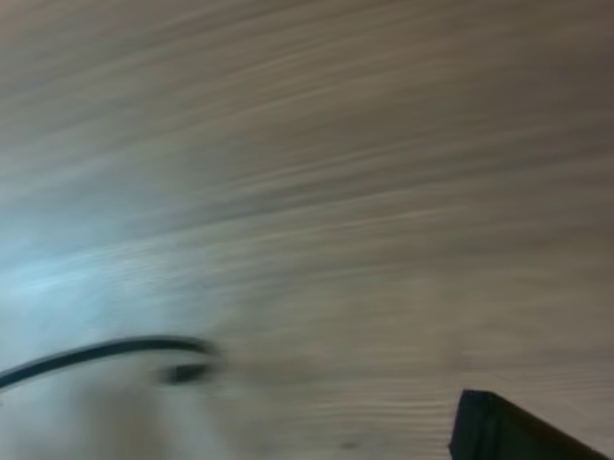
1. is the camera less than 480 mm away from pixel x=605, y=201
Yes.
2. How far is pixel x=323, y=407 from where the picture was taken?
Roughly 296 mm.
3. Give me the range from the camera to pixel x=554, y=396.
Roughly 275 mm.
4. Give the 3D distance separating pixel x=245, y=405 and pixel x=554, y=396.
Roughly 159 mm.
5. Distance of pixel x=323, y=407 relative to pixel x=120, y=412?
Roughly 130 mm.
